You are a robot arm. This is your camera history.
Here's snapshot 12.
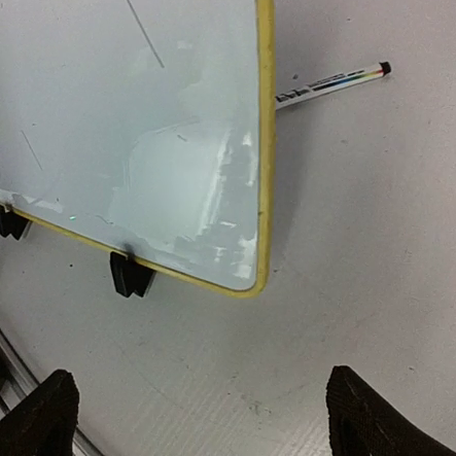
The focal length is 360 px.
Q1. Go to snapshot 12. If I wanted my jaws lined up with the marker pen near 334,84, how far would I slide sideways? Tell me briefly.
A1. Just about 0.099 metres to the right.

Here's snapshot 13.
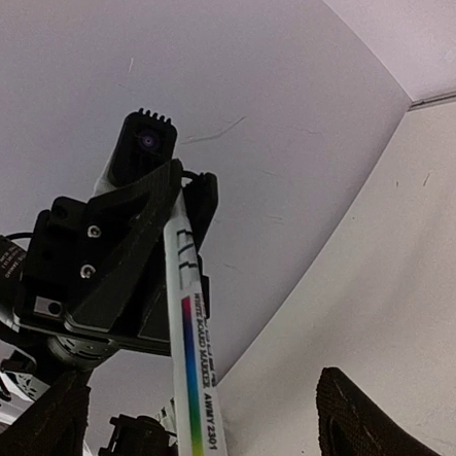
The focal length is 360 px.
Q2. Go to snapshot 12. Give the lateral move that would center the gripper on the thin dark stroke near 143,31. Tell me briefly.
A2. Should be 0.029 metres to the left.

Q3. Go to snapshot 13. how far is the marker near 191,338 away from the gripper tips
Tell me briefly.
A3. Approximately 0.019 metres.

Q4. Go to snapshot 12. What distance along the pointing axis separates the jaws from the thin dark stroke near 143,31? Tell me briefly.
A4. About 0.107 metres, forward only.

